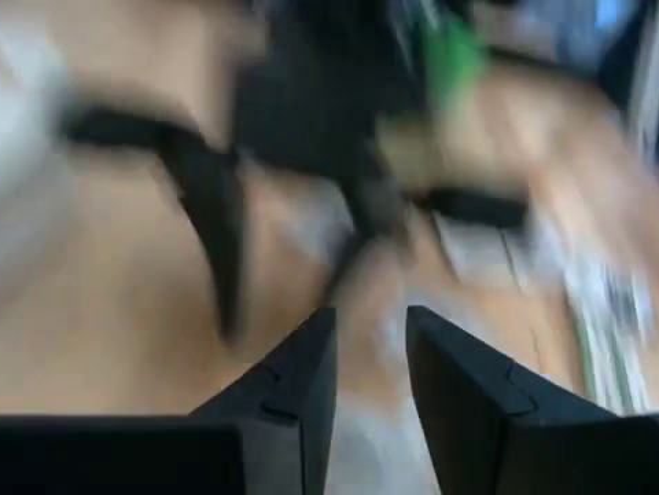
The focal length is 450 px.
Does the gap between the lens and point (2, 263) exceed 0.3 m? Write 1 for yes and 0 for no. 0
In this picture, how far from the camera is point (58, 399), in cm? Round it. 18 cm
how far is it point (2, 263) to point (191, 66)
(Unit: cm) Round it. 25 cm
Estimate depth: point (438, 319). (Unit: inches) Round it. 4 in
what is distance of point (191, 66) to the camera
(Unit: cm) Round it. 40 cm
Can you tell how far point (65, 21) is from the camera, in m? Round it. 0.41 m
